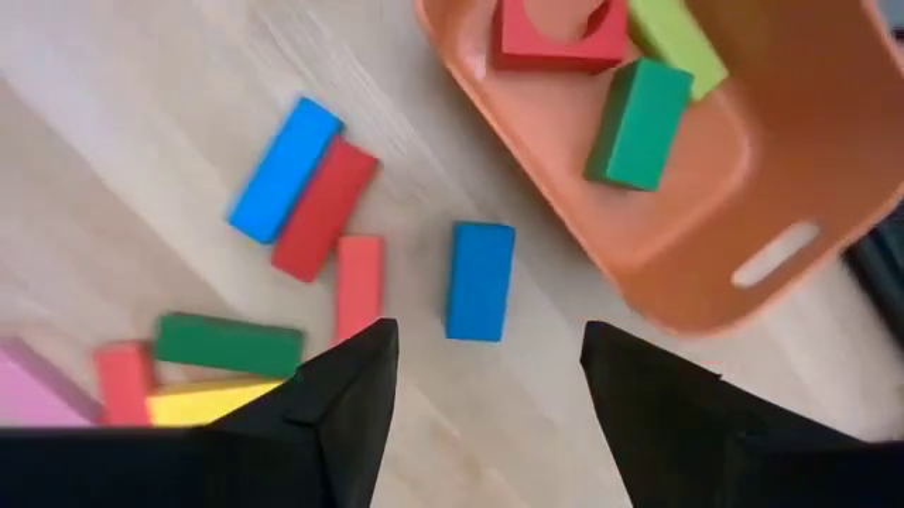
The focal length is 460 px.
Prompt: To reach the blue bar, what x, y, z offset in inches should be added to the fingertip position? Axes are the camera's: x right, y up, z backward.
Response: (0.2, 0.2, -5.0)

